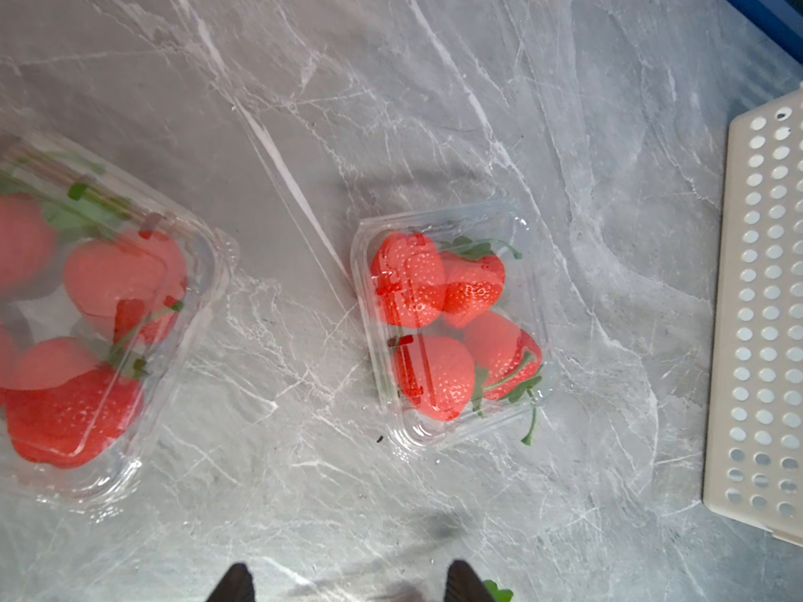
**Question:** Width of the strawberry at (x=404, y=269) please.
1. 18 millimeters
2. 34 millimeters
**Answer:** 2. 34 millimeters

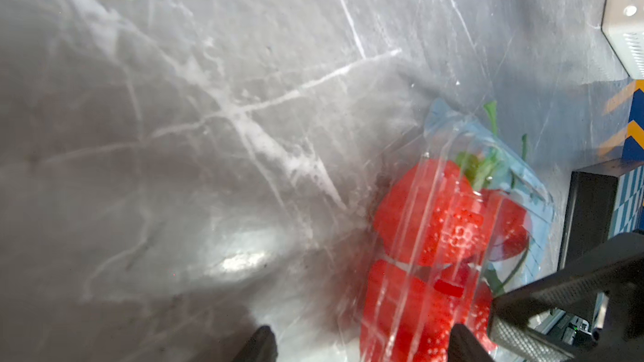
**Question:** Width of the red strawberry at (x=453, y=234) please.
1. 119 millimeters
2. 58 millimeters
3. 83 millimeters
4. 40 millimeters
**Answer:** 4. 40 millimeters

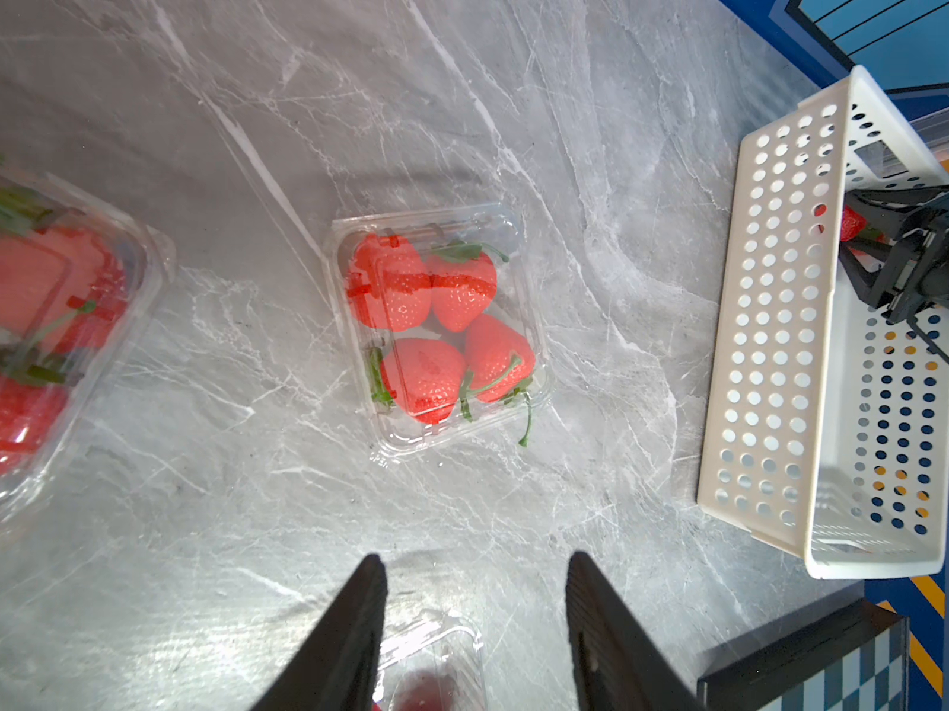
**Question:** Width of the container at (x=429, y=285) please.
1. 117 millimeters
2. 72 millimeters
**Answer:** 1. 117 millimeters

